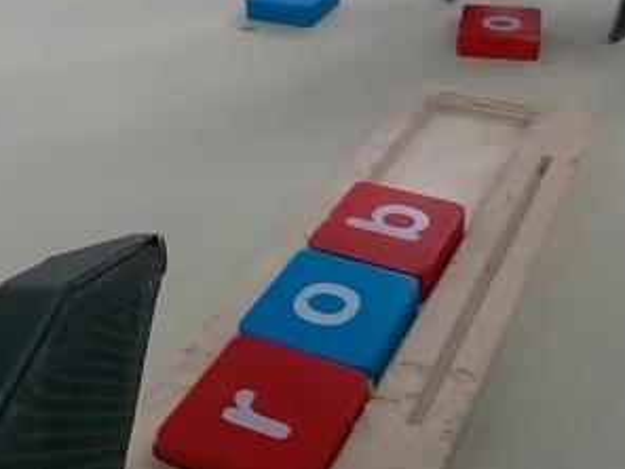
Tell me how far into the scene the blue block seen at (338, 309) sits, measured from the camera.
1: 18.7cm 2: 27.6cm

1

Please work out how wide the blue block seen at (338, 309) is.
1: 14.7cm 2: 7.0cm 3: 3.3cm 4: 1.6cm

3

